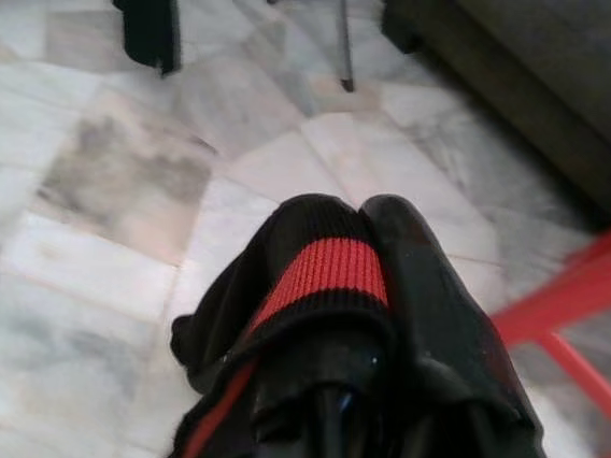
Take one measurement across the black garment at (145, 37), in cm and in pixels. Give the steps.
True size ≈ 10.0 cm
Edges: (124, 37), (179, 37)
Apparent size = 179 - 124 = 55 px
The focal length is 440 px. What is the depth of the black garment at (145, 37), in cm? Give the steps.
Distance from the camera = focal length * true size / apparent size = 440 * 10.0 / 55 = 80.0 cm
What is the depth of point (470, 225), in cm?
92.4
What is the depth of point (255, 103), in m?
1.015
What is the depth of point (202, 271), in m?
0.790
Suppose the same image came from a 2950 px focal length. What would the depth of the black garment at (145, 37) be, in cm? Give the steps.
Distance from the camera = focal length * true size / apparent size = 2950 * 10.0 / 55 = 536.4 cm
